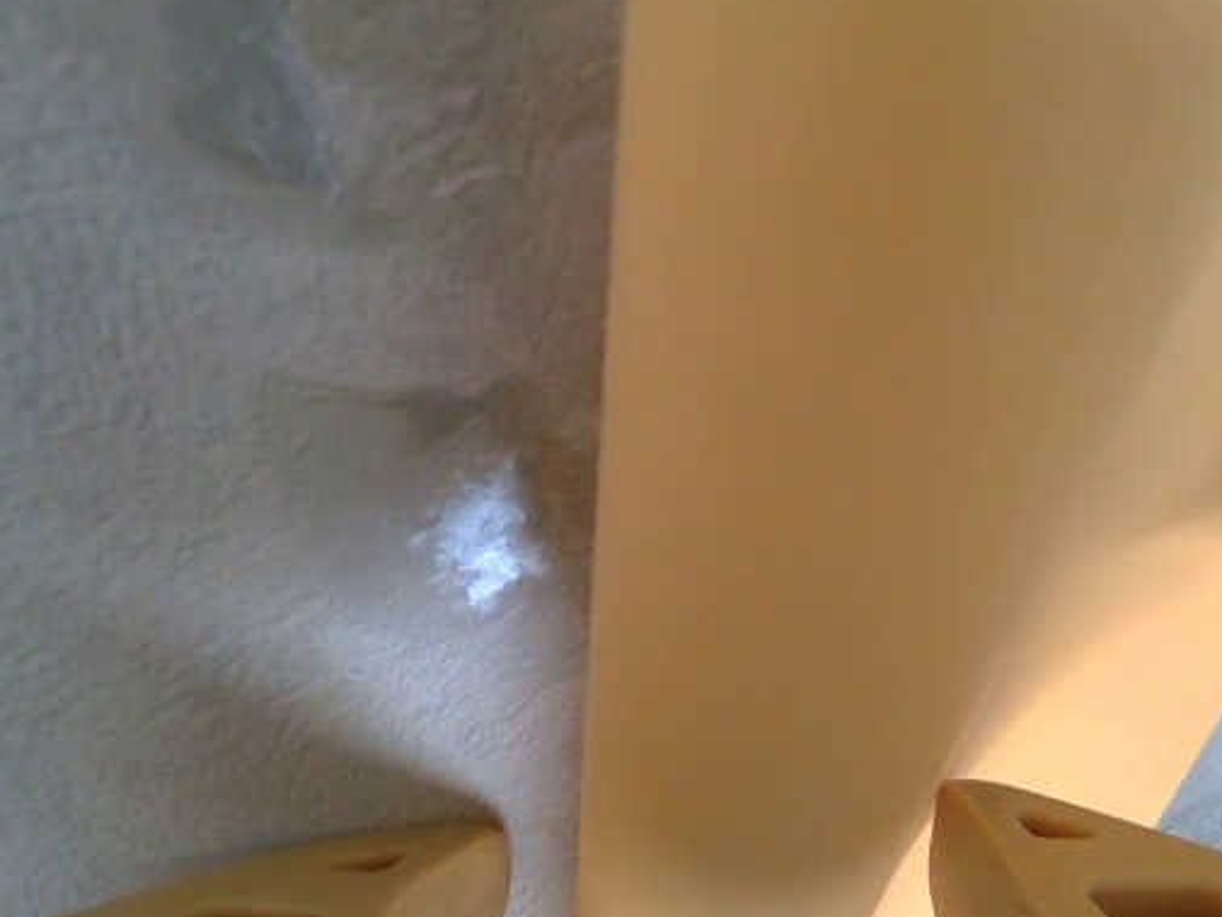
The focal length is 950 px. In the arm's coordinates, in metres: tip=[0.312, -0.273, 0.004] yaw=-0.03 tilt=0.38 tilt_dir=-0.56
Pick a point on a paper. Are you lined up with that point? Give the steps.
Paper: at (891, 393)
Spot straight below the gripper: (693, 821)
Gap right in the picture ≈ 0.015 m
Gap up in the picture ≈ 0.047 m
Picture right, in the arm's axes = (cos(yaw), sin(yaw)) = (cos(-0.03), sin(-0.03)) = (1.000, -0.030)
Picture up, in the arm's axes = (-sin(yaw), cos(yaw)) = (0.030, 1.000)
Move = gap right × picture right + gap up × picture up = 0.015 × (1.000, -0.030) + 0.047 × (0.030, 1.000) = (0.016, 0.047) m
New position = tip + move = (0.312, -0.273) + (0.016, 0.047) = (0.328, -0.226) m
Distance to move = √(0.016² + 0.047²) = 0.050 m
Lined up (within 0.02 m)? 0.050 ≥ 0.02, so no
